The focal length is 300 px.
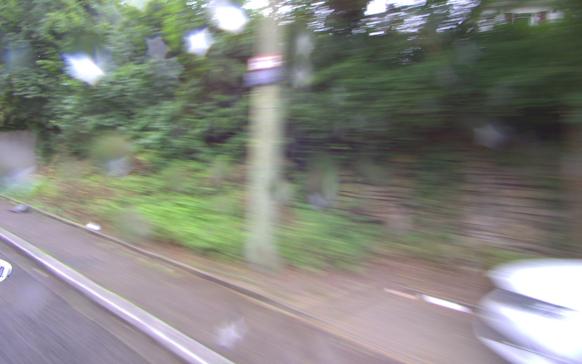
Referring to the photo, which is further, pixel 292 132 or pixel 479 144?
pixel 292 132

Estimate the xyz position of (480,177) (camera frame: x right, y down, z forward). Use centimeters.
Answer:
(340, -21, 540)

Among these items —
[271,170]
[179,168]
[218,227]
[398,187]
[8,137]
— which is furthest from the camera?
[8,137]

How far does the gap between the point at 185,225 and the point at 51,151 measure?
1288 centimetres

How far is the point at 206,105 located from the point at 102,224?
4.00 meters

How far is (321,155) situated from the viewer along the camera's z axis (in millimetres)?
7475

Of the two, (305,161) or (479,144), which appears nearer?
(479,144)

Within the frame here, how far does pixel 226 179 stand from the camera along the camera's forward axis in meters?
6.89

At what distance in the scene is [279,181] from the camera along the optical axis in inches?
288

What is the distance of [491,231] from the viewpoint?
17.3ft

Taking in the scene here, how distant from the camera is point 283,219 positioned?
5.21 meters

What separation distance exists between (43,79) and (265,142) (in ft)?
44.5

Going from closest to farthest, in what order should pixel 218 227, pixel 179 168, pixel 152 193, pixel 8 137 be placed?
pixel 218 227
pixel 152 193
pixel 179 168
pixel 8 137

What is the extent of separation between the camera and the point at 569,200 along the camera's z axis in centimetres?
475

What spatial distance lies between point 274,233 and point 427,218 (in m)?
3.12

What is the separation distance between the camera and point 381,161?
6.15m

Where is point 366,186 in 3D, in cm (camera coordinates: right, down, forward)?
(157, -8, 634)

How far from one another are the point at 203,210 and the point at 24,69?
1182 cm

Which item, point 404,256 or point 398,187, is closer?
point 404,256

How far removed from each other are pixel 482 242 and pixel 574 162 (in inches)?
71.4

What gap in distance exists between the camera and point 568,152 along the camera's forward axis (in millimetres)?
4868

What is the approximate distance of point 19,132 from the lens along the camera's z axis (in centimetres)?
1590

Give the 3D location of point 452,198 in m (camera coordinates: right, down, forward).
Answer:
(3.00, 0.15, 5.60)
